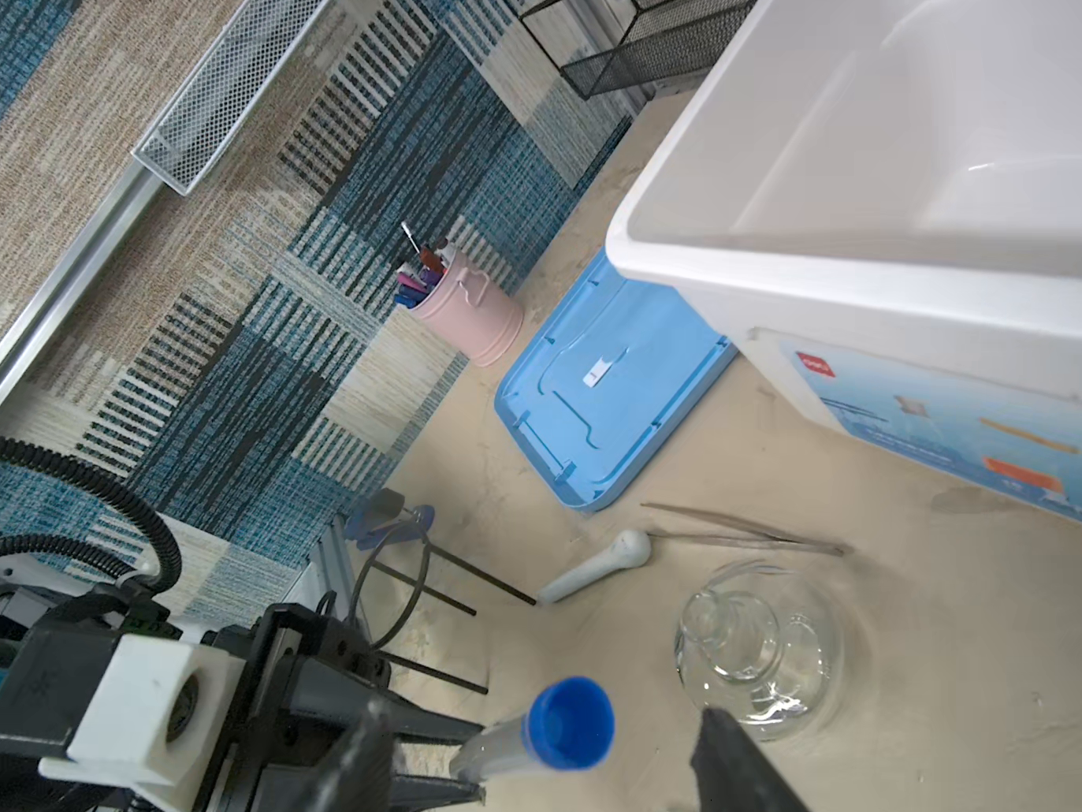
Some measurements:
<question>Which vertical edge of the picture, right or left, is furthest from the white plastic bin seen at (970,193)?</question>
<answer>left</answer>
<question>Assuming identical actual sizes, which would cover more pixels: the blue cap seen at (570,718) or the lid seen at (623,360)?</question>
<answer>the blue cap</answer>
<question>Using clock directions with 12 straight ahead, is the white plastic bin seen at (970,193) nearer 3 o'clock or 9 o'clock for someone in front of the camera facing it?</question>
<answer>9 o'clock</answer>
